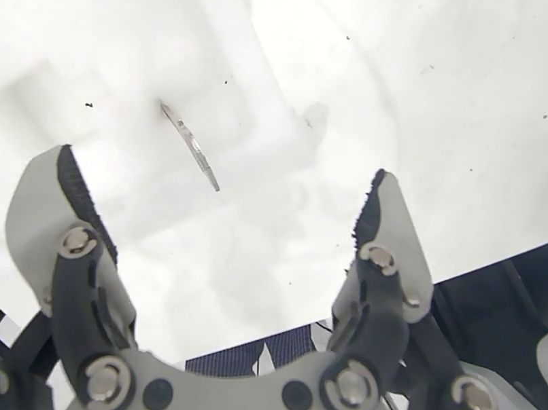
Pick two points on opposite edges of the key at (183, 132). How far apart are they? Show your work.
Actual size ≈ 5.9 cm
Edge pixels: (164, 102), (219, 186)
Size in the image = √((219 - 164)² + (186 - 102)²) = 100 px
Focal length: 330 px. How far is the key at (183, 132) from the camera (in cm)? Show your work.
Depth = focal length × actual size / size in the image = 330 × 5.9 / 100 = 19.5 cm
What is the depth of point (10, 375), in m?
0.071
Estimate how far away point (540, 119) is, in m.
0.184
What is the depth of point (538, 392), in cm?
30.0
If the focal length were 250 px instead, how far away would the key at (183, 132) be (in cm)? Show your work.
Depth = focal length × actual size / size in the image = 250 × 5.9 / 100 = 14.8 cm
